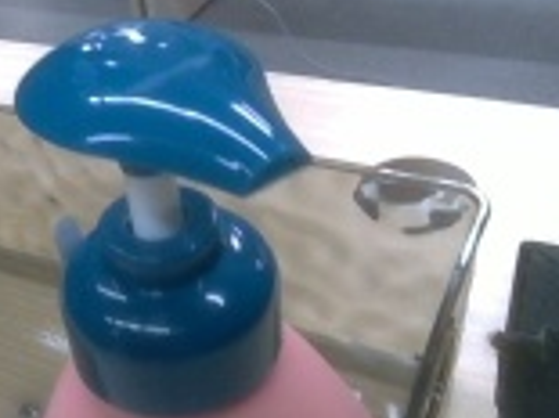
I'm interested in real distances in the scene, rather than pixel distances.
[request] Tell me the distance between the spot at pixel (308,380) and the spot at pixel (128,390). Reply in plain English.
[reply] 0.036 meters
[request] The spot at pixel (243,81) further away than the spot at pixel (128,390)?
[reply] No
[request] Let me check the distance from the spot at pixel (214,369) to the spot at pixel (243,81). Reply in plain English.
[reply] They're about 0.049 meters apart.
[request] For this image, determine the depth of the spot at pixel (308,380). Reply in plain English.
[reply] Around 0.147 meters.
[request] how about the spot at pixel (557,318), is it farther than 0.2 meters from the camera
[reply] No
[request] By how much does the camera's distance to the spot at pixel (333,145) exceed its distance to the spot at pixel (214,369)? Reply in plain English.
[reply] About 0.269 meters further away.
[request] From where this photo was taken, how far away is the spot at pixel (247,236)? Reply in plain English.
[reply] 0.131 meters.
